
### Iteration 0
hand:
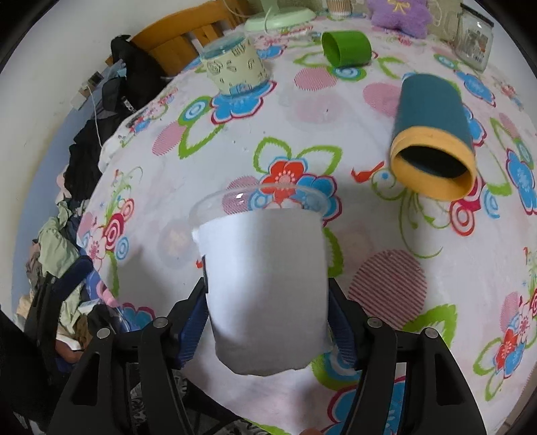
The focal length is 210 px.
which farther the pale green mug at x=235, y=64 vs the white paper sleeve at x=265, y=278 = pale green mug
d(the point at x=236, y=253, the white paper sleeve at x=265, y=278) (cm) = 1.5

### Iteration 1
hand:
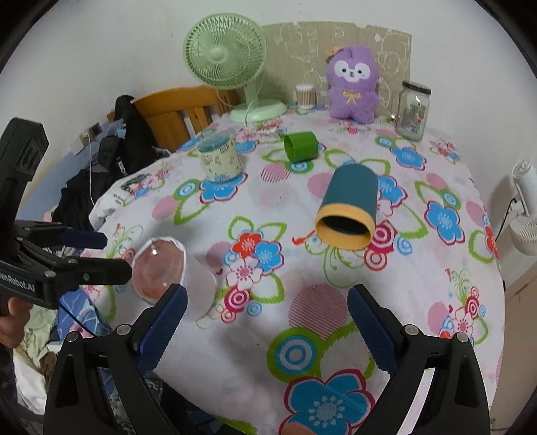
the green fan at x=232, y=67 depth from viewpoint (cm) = 35.8
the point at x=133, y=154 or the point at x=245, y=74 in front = point at x=245, y=74

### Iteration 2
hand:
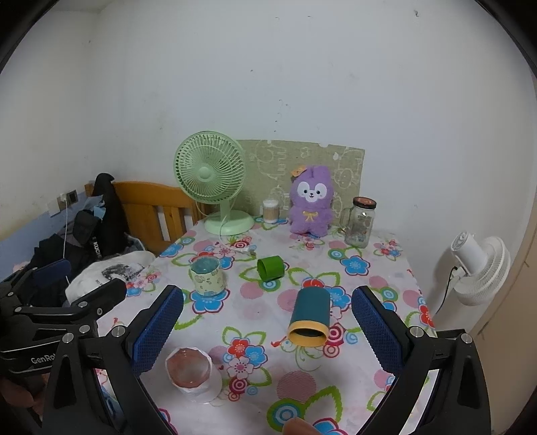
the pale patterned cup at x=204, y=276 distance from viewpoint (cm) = 37.8
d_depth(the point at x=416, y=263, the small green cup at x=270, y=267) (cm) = 25.2
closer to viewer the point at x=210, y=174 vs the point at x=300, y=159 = point at x=210, y=174
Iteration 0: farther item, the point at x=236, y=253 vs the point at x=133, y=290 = point at x=133, y=290
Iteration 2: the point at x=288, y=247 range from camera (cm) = 58.9
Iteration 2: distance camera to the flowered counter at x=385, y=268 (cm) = 48.7
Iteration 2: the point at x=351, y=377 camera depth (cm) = 23.8
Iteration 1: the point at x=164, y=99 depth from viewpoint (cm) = 67.8
